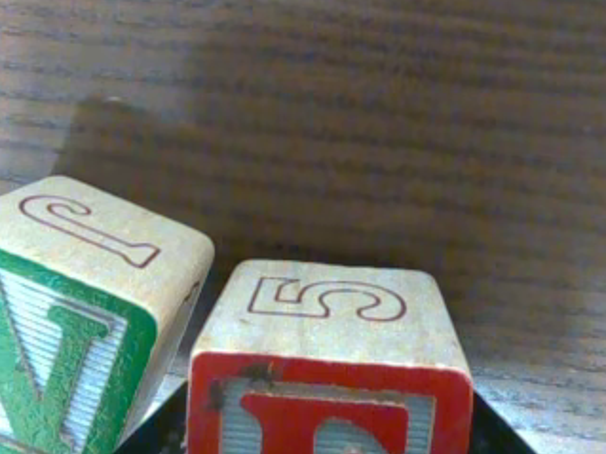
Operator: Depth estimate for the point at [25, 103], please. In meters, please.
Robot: The camera is 0.097 m from the point at [25, 103].
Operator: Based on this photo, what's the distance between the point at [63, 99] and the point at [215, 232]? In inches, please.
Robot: Straight line: 1.2 in.
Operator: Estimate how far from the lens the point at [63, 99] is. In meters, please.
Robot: The depth is 0.096 m.
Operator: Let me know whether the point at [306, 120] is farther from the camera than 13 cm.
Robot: nope
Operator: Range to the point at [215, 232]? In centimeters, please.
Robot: About 10.0 cm.
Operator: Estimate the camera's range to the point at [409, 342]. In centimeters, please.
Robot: Its depth is about 7.0 cm.
